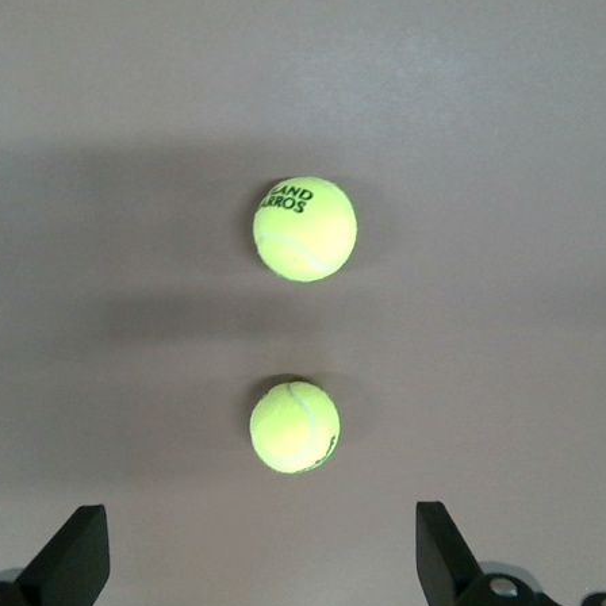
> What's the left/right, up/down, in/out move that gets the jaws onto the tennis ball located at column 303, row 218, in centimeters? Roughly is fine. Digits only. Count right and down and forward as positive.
2, -10, 17
